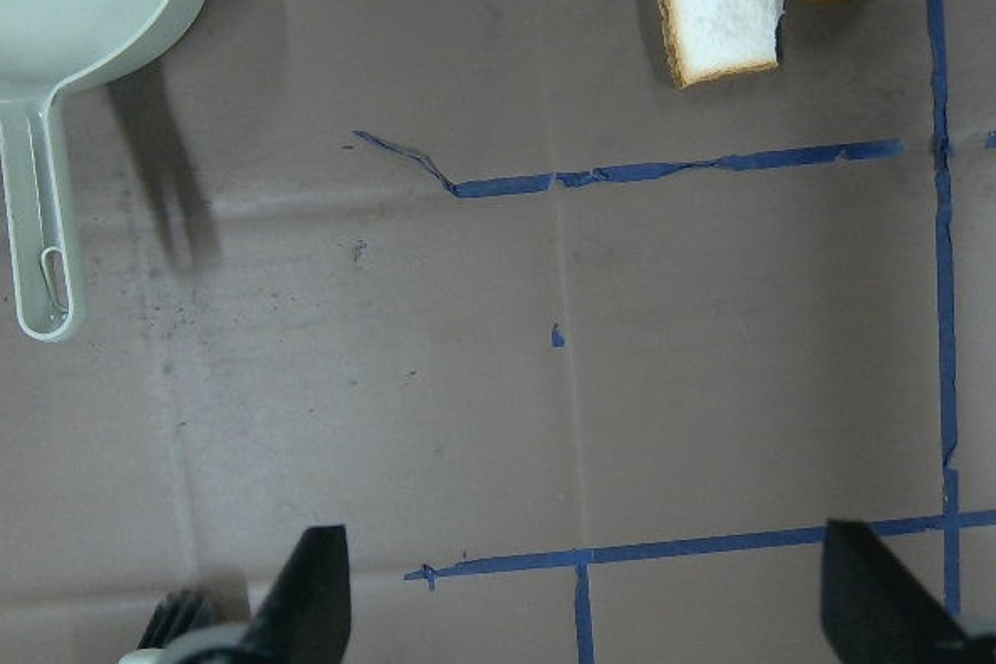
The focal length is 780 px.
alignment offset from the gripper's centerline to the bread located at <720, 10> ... right by 10 centimeters, up by 17 centimeters
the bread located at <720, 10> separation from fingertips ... 36 centimeters
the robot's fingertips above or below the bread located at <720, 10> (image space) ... below
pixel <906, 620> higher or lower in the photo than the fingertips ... lower
